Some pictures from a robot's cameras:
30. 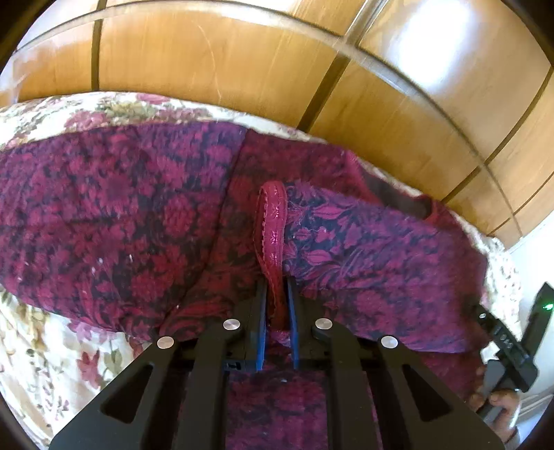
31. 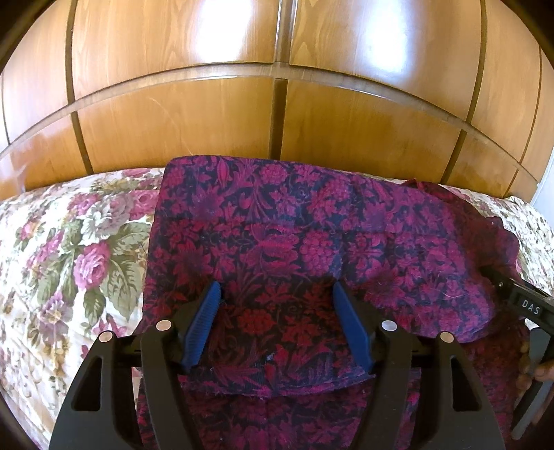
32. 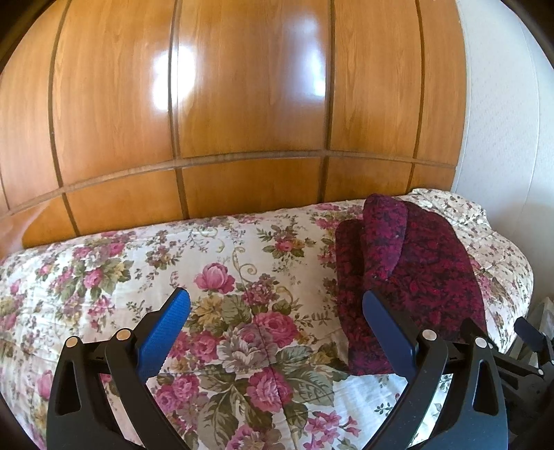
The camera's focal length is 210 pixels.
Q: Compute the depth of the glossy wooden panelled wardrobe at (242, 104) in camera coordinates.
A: 44.5 cm.
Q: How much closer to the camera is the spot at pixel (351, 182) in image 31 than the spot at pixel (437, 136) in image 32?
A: 47.8 cm.
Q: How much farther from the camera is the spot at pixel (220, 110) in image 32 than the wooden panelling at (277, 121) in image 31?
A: 13.7 cm.
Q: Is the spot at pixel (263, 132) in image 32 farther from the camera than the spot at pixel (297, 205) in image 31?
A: Yes.
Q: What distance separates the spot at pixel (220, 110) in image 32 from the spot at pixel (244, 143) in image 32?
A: 10.6 cm.
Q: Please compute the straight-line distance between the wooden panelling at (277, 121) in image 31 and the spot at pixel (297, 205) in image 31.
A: 21.4 cm.
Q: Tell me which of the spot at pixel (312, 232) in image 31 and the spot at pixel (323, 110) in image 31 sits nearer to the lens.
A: The spot at pixel (312, 232) in image 31.
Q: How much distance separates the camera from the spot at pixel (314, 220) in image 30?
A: 12.5 cm.
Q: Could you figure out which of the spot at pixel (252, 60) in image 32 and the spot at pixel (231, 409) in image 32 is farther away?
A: The spot at pixel (252, 60) in image 32.
